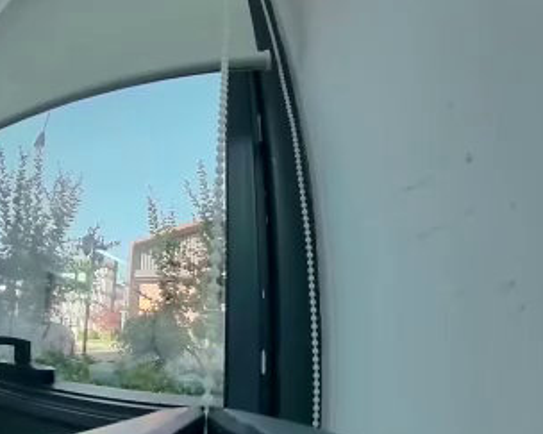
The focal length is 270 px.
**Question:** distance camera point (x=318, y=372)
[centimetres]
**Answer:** Approx. 20.1cm.

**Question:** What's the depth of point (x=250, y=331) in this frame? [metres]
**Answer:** Approx. 0.246m.

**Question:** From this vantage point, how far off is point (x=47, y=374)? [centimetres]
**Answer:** Approx. 24.2cm.

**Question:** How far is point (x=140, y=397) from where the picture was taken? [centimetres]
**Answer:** Approx. 24.5cm.

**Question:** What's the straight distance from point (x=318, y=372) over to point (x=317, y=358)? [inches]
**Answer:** Approx. 0.5in.

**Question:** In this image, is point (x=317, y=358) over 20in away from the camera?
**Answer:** No.

